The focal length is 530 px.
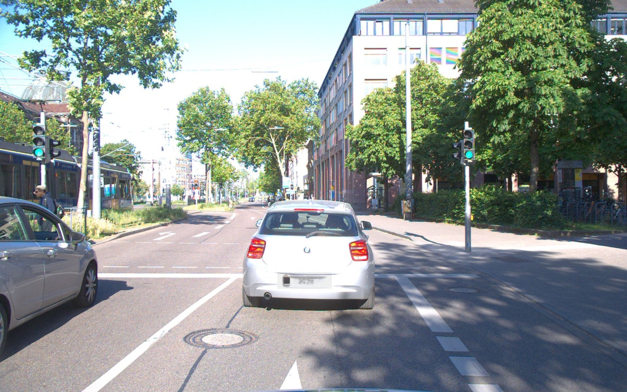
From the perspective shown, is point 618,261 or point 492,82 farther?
point 492,82

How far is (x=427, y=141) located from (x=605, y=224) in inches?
668

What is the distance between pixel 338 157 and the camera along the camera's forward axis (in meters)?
71.2

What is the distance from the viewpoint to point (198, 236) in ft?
66.0

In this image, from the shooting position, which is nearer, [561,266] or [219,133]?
[561,266]

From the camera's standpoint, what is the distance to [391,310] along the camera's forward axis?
6986 mm

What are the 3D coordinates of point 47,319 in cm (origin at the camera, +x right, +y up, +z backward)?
(-322, -143, -626)

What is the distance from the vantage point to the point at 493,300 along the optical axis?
785 cm

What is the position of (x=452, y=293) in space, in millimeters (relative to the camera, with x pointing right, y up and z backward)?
(2131, -1527, -8390)

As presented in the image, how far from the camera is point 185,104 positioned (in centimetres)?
5931

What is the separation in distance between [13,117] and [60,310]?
66.5 meters

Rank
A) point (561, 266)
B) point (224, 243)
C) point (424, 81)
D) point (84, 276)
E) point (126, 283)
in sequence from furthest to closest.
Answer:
1. point (424, 81)
2. point (224, 243)
3. point (561, 266)
4. point (126, 283)
5. point (84, 276)

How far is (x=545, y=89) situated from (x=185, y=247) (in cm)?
1376

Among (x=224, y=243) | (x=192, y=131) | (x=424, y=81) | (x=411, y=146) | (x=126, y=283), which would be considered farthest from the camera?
(x=192, y=131)

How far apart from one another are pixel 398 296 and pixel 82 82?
15.4 meters

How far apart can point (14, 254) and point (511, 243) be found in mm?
14469

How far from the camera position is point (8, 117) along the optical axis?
2511 inches

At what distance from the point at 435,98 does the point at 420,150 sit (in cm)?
343

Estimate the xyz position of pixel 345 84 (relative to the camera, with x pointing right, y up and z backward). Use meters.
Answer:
(3.28, 12.63, -64.21)

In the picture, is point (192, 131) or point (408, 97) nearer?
point (408, 97)

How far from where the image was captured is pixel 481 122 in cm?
2233

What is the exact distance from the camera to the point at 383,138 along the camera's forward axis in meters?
35.9

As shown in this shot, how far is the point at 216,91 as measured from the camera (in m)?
61.6
